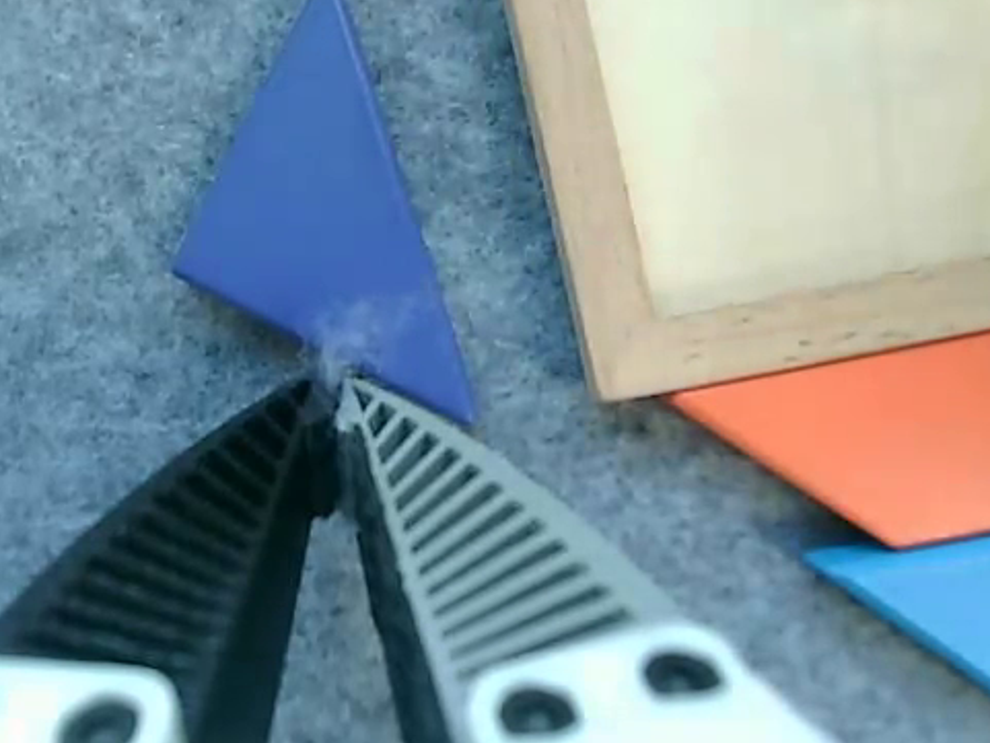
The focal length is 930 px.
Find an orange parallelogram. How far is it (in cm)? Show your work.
Location: (918, 441)
Endpoints: (857, 360), (893, 546)
Size in pixels = sqrt((893 - 857)^2 + (546 - 360)^2) = 189 px
True size ≈ 2.3 cm
Distance = focal length * true size / size in pixels = 930 * 2.3 / 189 = 11.3 cm
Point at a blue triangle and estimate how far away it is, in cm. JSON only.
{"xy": [301, 235], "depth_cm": 12.2}
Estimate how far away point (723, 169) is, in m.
0.124
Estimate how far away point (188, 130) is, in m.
0.133
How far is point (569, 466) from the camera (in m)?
0.126
